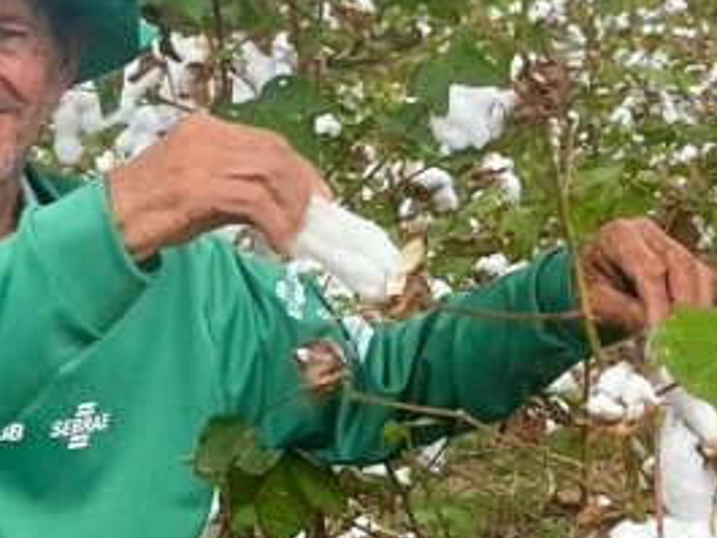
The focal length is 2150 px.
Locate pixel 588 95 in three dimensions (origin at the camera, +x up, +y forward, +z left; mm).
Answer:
(246, 3059, -328)

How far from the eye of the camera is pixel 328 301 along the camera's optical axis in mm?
2728

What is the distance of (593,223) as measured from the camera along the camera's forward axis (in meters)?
2.58

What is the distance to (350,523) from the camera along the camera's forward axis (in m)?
2.39

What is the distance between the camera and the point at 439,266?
3.46 meters

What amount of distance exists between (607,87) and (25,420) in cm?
322

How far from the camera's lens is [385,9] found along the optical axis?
8.97ft

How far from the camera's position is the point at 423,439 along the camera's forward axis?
2606mm

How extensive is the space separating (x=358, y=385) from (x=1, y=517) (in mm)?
448

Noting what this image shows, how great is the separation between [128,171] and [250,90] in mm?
939

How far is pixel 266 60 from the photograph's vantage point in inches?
112

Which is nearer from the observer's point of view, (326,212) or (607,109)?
(326,212)

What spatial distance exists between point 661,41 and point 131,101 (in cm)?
513

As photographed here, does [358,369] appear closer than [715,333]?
No

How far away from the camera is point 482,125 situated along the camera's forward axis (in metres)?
2.63

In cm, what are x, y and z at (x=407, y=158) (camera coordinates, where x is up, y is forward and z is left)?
(15, 293, -7)

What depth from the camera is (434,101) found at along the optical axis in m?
2.50

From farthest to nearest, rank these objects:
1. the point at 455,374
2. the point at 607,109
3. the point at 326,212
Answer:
the point at 607,109 → the point at 455,374 → the point at 326,212

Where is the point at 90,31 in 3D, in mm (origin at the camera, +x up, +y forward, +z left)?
(313, 2878, 351)

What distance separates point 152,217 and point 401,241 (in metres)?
1.01

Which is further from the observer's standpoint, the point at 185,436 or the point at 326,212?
the point at 185,436

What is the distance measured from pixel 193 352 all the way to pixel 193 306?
0.19 feet

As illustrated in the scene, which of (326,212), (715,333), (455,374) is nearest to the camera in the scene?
(715,333)
